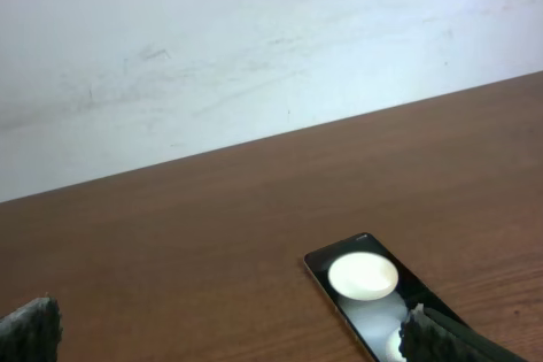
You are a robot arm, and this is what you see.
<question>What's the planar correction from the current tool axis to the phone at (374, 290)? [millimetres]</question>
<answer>110 millimetres to the right, then 131 millimetres down</answer>
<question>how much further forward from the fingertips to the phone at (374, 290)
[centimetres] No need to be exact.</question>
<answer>17 centimetres</answer>
